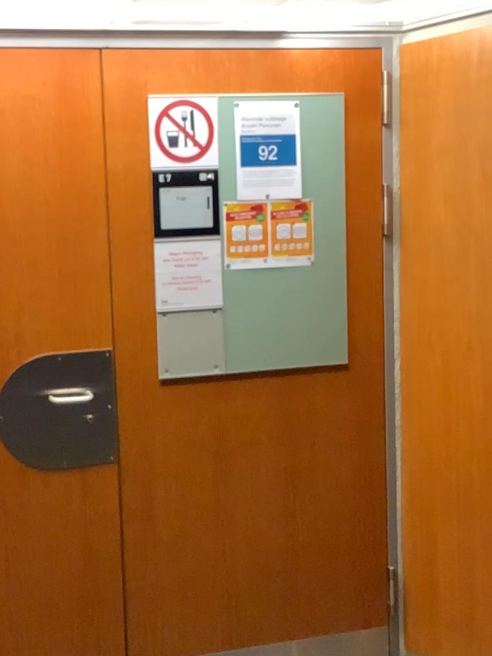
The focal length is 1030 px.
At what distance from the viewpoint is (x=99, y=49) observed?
2952 mm

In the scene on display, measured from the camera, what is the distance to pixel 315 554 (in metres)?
3.41

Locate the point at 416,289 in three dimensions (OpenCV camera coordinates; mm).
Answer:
(545, -121, 3320)

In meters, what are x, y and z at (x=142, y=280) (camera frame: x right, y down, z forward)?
(-0.31, -0.14, 3.10)

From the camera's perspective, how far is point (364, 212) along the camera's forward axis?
331 cm

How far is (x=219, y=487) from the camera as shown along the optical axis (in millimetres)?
3267

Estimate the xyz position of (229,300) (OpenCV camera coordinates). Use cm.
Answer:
(-5, -9, 319)

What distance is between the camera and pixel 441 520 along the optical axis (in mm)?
3328

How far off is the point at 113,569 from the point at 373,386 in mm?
1020

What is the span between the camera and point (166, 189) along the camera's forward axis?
10.1ft

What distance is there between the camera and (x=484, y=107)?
299 cm

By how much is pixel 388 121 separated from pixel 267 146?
0.42 metres

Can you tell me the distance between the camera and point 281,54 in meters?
3.14

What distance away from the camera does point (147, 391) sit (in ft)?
10.3
